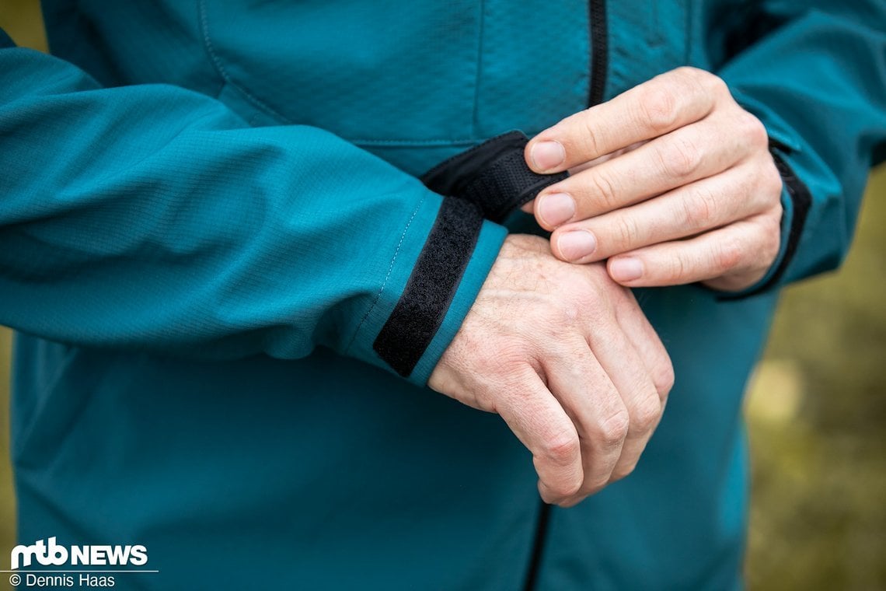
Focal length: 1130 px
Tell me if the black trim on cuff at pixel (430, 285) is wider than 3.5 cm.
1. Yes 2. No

2.

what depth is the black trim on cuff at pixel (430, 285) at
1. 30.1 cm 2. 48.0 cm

2.

